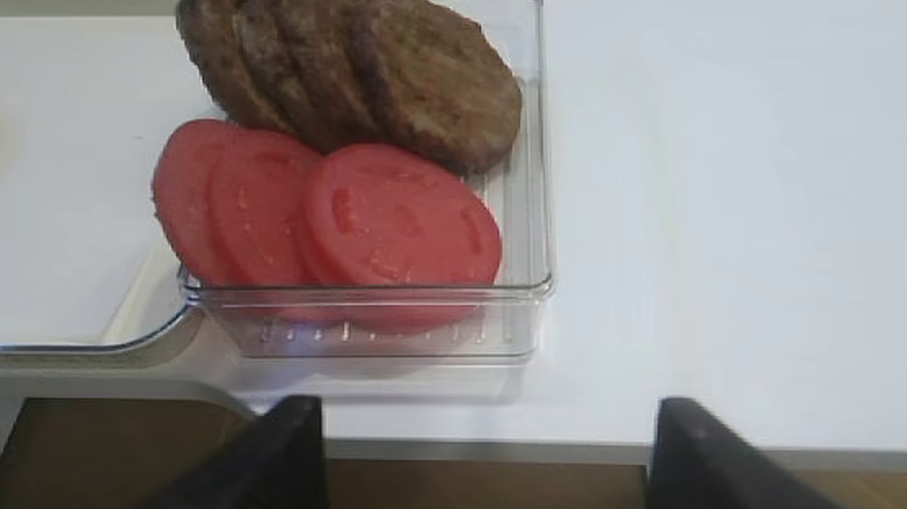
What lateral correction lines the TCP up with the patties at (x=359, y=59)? left by 0.053 m
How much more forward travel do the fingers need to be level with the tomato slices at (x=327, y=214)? 0.187 m
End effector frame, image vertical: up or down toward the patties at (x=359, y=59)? up
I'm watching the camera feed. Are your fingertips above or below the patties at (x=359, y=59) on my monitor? below
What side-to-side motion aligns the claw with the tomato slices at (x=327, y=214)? left by 0.060 m
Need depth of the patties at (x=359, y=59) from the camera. 0.335 m
